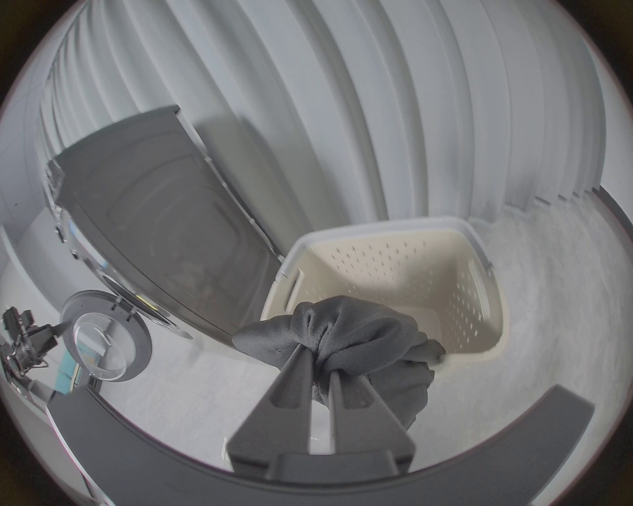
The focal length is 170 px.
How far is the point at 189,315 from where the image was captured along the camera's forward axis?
1.041 feet

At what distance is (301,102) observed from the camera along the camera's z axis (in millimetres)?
441

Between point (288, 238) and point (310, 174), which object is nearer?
point (310, 174)

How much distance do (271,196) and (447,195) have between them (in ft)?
2.353

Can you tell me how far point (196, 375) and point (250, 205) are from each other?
35.11 inches

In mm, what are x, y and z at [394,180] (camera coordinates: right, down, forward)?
(281, -262, 563)

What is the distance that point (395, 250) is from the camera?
37.2 centimetres

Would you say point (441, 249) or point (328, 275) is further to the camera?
point (328, 275)

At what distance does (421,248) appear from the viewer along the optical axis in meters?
0.342

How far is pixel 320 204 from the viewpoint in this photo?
672 mm

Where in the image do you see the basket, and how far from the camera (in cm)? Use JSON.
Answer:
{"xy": [395, 228], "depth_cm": 33.9}

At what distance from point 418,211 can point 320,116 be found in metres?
0.492

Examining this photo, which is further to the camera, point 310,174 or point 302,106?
point 310,174

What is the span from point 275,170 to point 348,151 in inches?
10.17

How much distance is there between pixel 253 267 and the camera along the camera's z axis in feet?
1.796

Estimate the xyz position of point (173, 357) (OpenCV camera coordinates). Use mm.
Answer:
(-914, 673, 777)

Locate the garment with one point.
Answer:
(348, 329)

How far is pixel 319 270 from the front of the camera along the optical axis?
46.6 centimetres

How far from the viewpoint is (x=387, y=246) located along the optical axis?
14.61 inches
